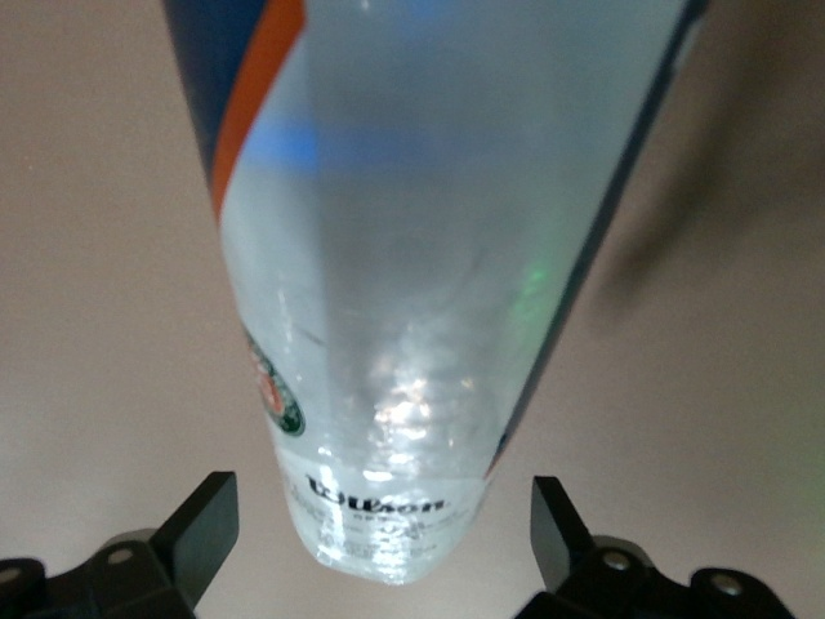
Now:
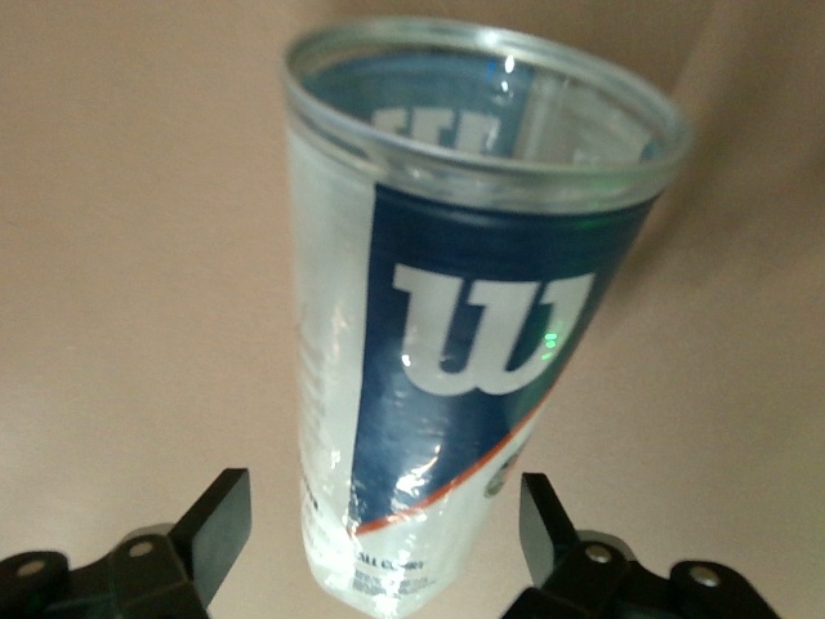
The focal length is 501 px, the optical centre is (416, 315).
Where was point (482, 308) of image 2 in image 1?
moved
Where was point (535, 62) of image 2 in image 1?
out of view
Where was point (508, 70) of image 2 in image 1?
out of view
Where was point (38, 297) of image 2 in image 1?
out of view
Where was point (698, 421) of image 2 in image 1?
[612, 309]
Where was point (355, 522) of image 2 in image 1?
moved
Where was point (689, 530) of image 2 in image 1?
[627, 445]
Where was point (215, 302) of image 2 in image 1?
[38, 211]
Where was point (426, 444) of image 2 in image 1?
moved
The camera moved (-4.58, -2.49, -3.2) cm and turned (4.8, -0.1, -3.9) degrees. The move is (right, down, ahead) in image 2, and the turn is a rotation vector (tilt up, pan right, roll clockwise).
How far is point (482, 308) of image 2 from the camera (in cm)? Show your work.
Same point in image 1: it moved, so can't triangulate
Depth ≈ 12.0 cm
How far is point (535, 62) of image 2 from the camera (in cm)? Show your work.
Same point in image 1: out of view, so can't triangulate
Depth ≈ 12.3 cm
